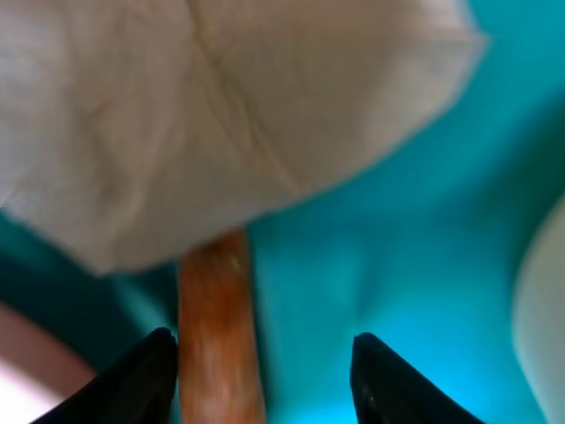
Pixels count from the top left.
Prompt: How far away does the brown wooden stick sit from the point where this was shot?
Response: 3.5 inches.

